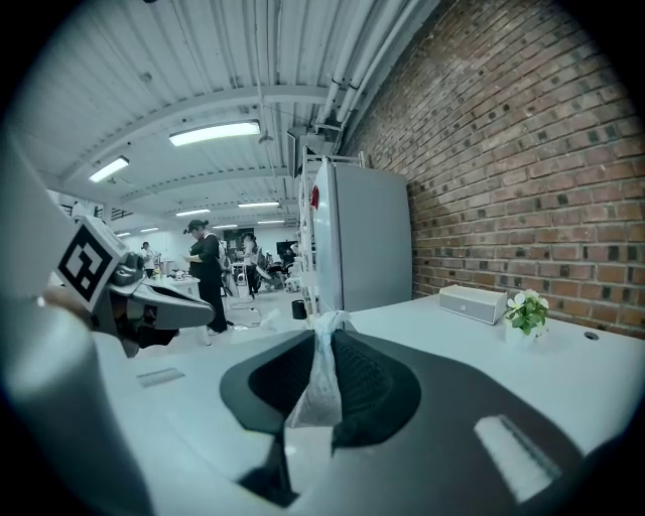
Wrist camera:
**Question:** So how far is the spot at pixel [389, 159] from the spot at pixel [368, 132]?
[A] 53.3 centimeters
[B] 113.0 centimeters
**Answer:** [A]

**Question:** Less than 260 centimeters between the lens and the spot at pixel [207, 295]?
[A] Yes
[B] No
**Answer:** [A]

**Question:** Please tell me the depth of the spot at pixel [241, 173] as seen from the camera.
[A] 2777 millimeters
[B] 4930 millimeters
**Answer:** [A]

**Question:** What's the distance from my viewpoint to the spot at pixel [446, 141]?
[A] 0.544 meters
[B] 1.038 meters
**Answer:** [A]

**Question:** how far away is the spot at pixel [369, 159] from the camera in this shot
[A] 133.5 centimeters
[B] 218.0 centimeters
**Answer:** [A]

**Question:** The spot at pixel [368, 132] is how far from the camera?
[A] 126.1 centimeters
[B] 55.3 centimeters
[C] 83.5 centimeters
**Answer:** [A]

